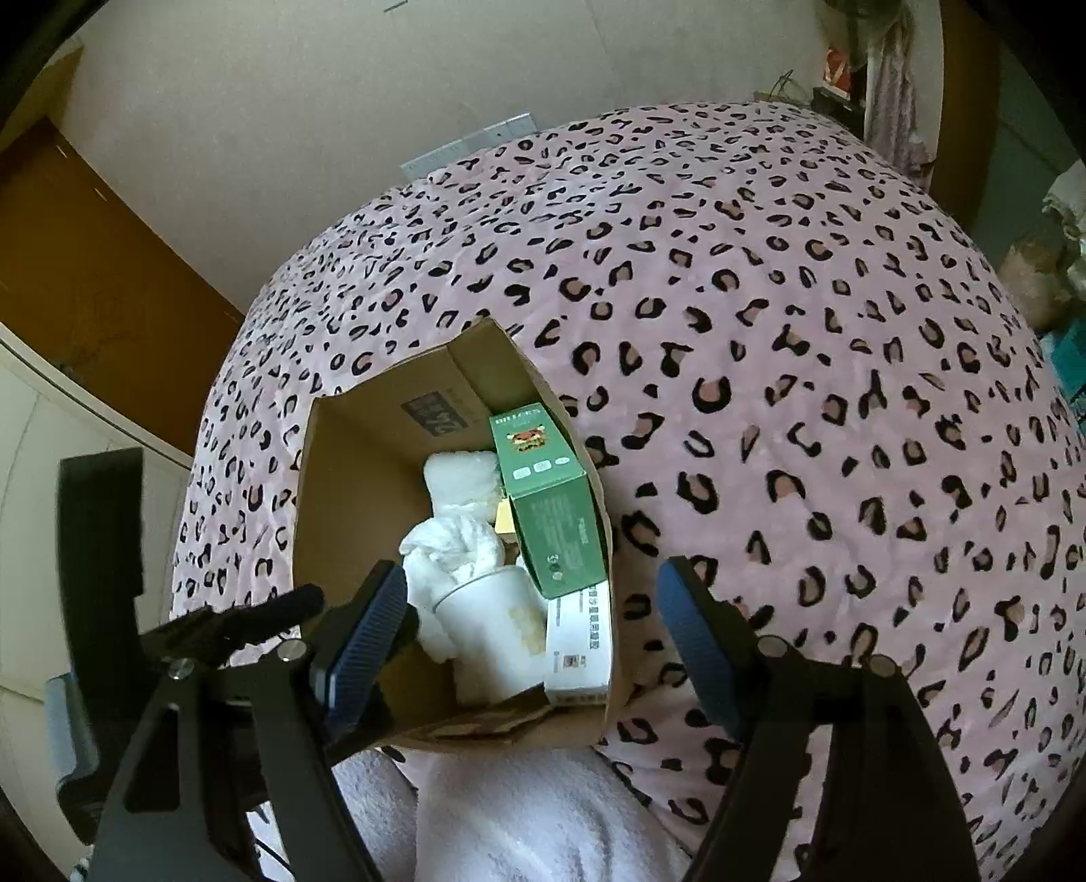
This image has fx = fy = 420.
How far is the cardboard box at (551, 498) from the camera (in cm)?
21.3
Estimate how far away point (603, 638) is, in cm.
20.9
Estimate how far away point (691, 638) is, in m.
0.089
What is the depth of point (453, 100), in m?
1.020
